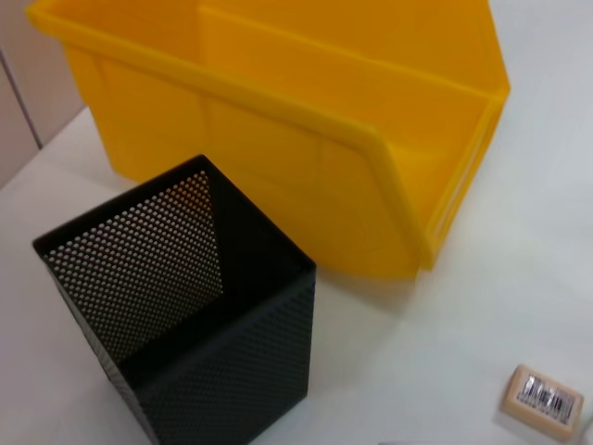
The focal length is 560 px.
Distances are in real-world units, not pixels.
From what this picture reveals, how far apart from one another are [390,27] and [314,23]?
0.049 metres

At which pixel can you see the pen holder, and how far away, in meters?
[184, 306], 0.284 meters

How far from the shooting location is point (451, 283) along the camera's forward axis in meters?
0.320

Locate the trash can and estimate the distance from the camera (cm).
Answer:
(277, 120), 24.8 cm

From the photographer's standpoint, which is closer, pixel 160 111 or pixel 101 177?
pixel 160 111

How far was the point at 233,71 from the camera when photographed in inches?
15.97

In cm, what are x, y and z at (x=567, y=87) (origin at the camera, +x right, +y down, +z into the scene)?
(21.0, -10.4, 43.1)

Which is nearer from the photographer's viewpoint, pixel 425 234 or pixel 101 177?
pixel 425 234

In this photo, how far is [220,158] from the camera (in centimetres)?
29.2

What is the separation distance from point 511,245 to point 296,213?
0.444ft

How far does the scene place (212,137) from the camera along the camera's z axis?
282mm

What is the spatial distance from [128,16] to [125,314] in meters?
0.173

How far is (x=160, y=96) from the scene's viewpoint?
276mm

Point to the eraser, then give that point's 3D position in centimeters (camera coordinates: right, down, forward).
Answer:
(541, 400), at (11.6, 8.2, 26.4)

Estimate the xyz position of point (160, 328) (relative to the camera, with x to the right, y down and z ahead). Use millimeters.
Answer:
(-65, 52, 283)

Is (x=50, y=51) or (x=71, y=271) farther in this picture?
(x=50, y=51)

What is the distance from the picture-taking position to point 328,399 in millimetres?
277

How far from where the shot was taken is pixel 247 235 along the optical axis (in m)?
0.227

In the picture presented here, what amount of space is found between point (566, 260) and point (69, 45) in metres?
0.294

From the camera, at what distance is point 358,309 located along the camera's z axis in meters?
0.308
